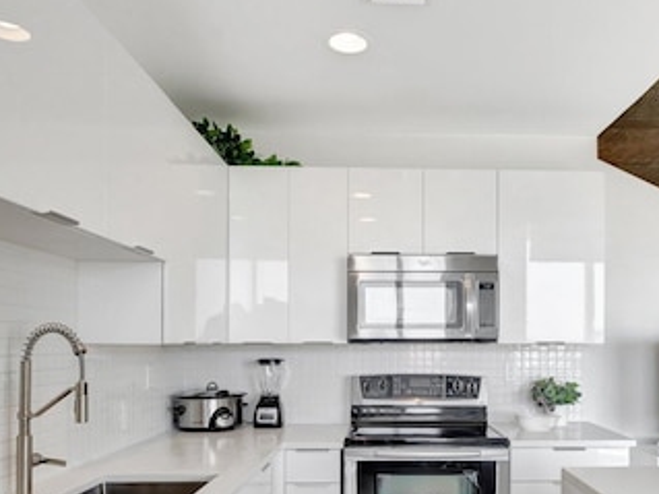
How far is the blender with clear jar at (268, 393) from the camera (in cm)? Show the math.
Endpoints: (269, 357), (267, 428)
Physical span ≈ 36.0 cm
Span in pixels = sqrt((269 - 267)^2 + (428 - 357)^2) = 71 px
Focal length ≈ 730 px
Depth = focal length * physical span / span in pixels = 730 * 36.0 / 71 = 370.1 cm
